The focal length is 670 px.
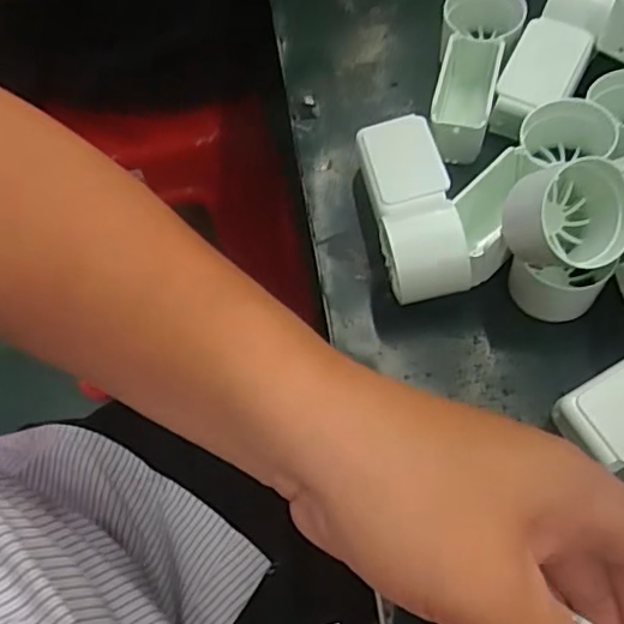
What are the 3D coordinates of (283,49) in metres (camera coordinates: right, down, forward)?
(-0.016, -0.150, 0.392)

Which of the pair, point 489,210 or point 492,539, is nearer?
point 492,539

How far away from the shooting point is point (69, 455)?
40.5cm

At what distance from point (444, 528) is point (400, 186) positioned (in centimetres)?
16.9

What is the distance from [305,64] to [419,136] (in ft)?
0.361

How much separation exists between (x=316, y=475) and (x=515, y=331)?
0.153 meters

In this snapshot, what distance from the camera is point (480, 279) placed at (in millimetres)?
292

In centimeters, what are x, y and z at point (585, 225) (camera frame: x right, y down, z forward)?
(11.2, -3.5, 27.6)

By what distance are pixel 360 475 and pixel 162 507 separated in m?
0.258

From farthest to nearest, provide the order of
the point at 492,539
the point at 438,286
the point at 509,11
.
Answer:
the point at 509,11, the point at 438,286, the point at 492,539

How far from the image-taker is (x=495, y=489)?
175 millimetres

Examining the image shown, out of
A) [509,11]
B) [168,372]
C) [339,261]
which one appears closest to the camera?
[168,372]

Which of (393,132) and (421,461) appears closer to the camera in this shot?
(421,461)

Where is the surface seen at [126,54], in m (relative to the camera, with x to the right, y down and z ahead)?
(-0.172, -0.239, 0.635)

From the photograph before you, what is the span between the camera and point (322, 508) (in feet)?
0.621

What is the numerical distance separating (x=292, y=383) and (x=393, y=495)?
0.042 m

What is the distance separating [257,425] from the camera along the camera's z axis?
0.194 meters

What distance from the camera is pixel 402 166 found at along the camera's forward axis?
0.305 meters

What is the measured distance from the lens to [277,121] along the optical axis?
69.2 centimetres

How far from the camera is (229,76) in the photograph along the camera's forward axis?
0.656 metres

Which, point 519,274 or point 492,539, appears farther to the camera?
point 519,274

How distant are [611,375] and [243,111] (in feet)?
1.715

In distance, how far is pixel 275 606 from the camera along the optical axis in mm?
372
